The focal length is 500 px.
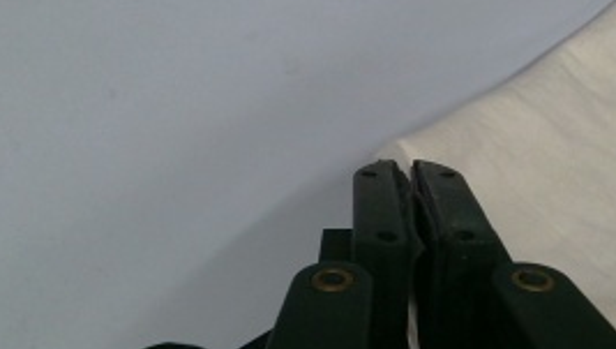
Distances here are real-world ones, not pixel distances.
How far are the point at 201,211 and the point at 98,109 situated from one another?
5.5 cm

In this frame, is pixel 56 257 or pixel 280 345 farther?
pixel 56 257

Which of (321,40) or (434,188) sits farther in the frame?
(321,40)

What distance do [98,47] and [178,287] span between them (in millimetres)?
97

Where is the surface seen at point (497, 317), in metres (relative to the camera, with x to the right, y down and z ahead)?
(0.028, 0.021, 0.071)

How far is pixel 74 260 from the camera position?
0.168 m

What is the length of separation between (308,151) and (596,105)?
0.107 m

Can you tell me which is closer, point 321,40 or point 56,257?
point 56,257

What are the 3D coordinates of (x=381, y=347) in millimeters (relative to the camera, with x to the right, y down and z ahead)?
(13, 29, 82)

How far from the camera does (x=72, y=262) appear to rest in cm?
16.7

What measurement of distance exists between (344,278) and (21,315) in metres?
0.130

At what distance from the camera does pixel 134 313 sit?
0.160 m

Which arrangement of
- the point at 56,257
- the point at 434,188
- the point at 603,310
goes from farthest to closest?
the point at 56,257, the point at 603,310, the point at 434,188

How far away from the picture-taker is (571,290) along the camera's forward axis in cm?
6.8

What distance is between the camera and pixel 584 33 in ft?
0.611

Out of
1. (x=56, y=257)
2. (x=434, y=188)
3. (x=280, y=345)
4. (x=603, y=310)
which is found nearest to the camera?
(x=280, y=345)

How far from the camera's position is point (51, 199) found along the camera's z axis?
0.176 meters

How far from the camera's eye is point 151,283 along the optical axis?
0.163 meters

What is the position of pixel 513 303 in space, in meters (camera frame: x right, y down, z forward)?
(0.029, 0.018, 0.066)

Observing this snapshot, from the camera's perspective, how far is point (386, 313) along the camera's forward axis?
0.082 meters

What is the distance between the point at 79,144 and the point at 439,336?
148 millimetres

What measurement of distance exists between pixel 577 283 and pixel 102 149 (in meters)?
0.166

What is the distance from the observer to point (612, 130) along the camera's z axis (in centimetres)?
17.0
